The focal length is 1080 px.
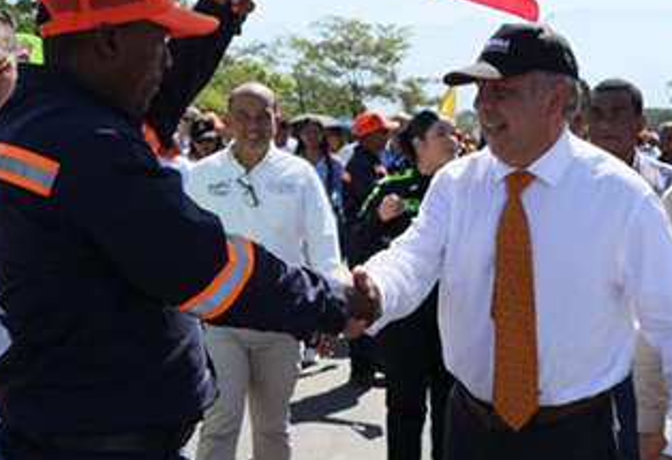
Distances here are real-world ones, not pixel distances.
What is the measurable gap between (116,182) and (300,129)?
366 inches

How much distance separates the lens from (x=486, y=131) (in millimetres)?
3223

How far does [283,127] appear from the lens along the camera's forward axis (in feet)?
52.8

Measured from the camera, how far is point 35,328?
2451mm

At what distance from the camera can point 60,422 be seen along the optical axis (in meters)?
2.44

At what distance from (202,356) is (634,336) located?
1395 mm

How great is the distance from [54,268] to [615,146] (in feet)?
11.2

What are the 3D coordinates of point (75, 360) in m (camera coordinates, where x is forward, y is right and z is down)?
(2.43, -0.58, 0.29)

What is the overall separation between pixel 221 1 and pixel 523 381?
1.45m

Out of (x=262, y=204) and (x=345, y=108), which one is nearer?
(x=262, y=204)

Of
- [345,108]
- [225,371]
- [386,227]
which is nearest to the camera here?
[225,371]

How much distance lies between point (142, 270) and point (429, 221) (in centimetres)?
143

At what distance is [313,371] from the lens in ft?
34.4

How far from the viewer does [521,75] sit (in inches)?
127

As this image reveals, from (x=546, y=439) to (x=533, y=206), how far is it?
67 cm

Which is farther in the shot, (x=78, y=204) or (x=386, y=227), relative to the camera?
(x=386, y=227)

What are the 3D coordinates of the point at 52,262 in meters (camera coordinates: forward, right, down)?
(2.40, -0.62, 0.07)

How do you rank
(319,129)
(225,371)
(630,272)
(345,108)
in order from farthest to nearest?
(345,108) > (319,129) > (225,371) > (630,272)

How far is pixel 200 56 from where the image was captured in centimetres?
324

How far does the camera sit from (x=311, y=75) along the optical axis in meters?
72.0

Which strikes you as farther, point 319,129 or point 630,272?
point 319,129

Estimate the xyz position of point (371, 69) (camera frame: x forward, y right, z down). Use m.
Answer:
(72.46, 2.39, -10.85)

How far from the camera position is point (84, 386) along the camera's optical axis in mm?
2431
